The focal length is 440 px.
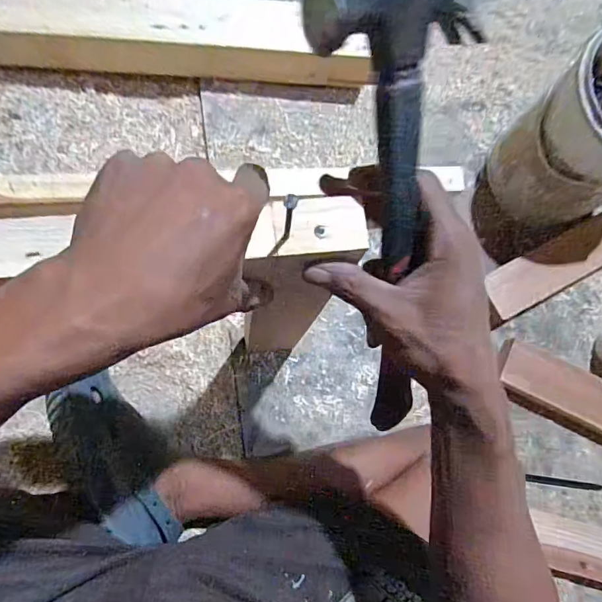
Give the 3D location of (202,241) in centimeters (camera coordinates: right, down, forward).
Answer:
(-5.0, -2.8, 21.8)

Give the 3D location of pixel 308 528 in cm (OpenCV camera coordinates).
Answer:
(0.8, 25.4, 45.8)

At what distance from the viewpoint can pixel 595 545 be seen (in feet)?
2.002

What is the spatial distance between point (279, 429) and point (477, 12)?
2.340ft

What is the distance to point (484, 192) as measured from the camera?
0.713 metres

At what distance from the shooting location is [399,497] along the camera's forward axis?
456 mm

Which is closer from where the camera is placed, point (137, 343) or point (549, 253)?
point (137, 343)

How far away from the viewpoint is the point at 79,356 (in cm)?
18.9

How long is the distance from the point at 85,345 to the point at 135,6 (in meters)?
0.587

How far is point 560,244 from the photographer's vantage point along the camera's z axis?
68.1 cm

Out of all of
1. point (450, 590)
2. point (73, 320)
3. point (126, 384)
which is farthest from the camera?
point (126, 384)

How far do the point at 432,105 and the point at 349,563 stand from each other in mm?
655

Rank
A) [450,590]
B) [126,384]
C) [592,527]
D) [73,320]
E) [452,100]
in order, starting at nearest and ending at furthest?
[73,320] < [450,590] < [126,384] < [592,527] < [452,100]

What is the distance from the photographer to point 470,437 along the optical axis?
28.9 centimetres

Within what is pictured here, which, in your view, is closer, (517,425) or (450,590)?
(450,590)

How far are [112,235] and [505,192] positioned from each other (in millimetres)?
626

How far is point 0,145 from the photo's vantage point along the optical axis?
1.930ft

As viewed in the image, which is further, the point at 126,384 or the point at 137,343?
the point at 126,384

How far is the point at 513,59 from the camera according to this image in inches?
30.51

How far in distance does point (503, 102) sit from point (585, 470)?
0.567 m

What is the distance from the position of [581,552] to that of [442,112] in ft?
2.197

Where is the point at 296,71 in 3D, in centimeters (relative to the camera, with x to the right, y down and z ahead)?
(-1.2, -33.1, 69.6)

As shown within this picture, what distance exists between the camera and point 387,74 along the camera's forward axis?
0.241 meters
